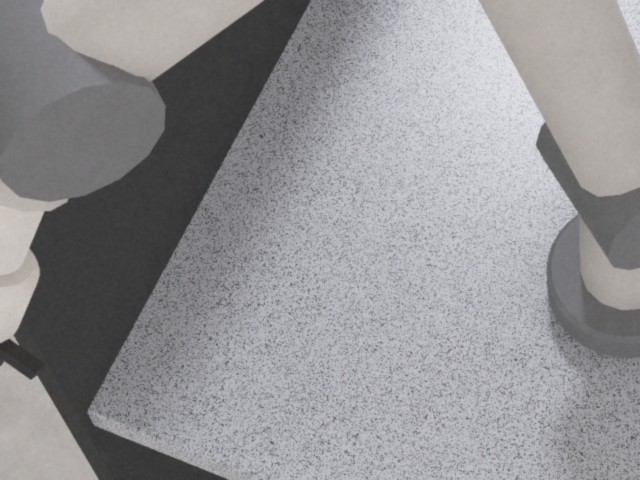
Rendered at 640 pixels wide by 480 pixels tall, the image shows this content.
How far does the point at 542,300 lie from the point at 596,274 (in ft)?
0.293

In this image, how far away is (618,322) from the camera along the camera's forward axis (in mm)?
1563

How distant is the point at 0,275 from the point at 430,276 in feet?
1.770

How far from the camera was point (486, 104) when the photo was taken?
5.621ft

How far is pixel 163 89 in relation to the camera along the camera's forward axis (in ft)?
5.088

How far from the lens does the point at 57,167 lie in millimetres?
1107

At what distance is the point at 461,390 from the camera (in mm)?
1590

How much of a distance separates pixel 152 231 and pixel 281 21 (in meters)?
0.237

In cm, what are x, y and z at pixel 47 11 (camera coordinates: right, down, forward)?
(-14.7, -12.3, 108.4)

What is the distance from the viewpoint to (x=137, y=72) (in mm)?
1084

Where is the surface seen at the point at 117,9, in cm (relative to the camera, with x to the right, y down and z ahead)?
(-10.7, -12.2, 106.1)

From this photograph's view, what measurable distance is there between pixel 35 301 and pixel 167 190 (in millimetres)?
201

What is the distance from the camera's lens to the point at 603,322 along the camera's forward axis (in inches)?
61.59

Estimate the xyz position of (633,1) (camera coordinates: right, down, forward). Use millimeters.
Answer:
(273, -207, 1745)

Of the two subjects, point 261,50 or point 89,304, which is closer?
point 89,304

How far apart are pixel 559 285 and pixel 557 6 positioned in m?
0.463

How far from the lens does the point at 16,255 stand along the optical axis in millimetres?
1172

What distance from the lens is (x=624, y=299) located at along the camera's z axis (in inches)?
61.07

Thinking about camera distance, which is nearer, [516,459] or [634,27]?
[516,459]

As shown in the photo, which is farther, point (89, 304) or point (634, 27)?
point (634, 27)

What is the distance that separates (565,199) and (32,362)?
601 mm
